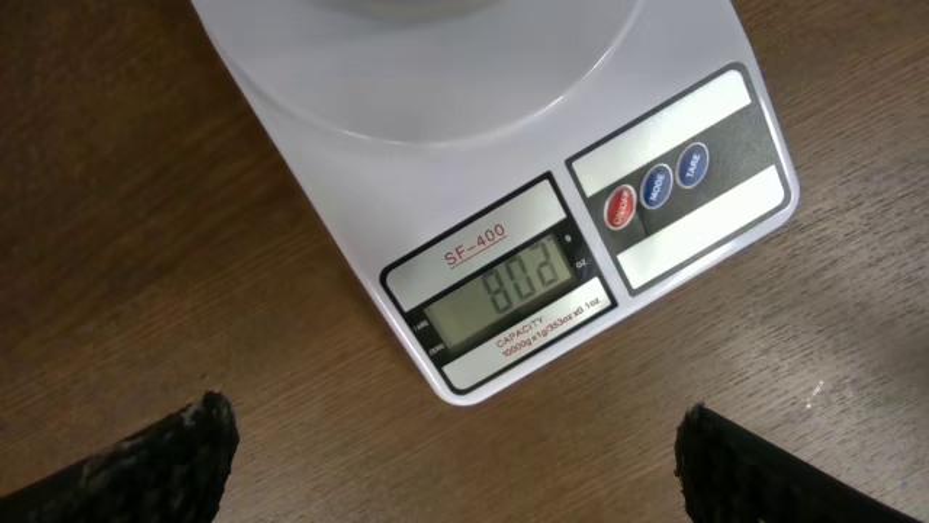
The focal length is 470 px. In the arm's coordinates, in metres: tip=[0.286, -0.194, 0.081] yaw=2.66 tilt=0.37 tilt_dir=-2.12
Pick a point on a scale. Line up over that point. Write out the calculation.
Scale: at (530, 143)
Where the gripper would land: (456, 339)
Error right in the image ≈ 0.023 m
Error up in the image ≈ 0.068 m
Image right, in the arm's axes = (cos(yaw), sin(yaw)) = (cos(2.66), sin(2.66)) = (-0.886, 0.463)
Image up, in the arm's axes = (-sin(yaw), cos(yaw)) = (-0.463, -0.886)
Move = error right × image right + error up × image up = 0.023 × (-0.886, 0.463) + 0.068 × (-0.463, -0.886) = (-0.052, -0.050) m
New position = tip + move = (0.286, -0.194) + (-0.052, -0.050) = (0.234, -0.244) m
Length of the move = √((-0.052)² + (-0.050)²) = 0.072 m
Lined up before moving (within 0.02 m)? 0.072 ≥ 0.02, so no
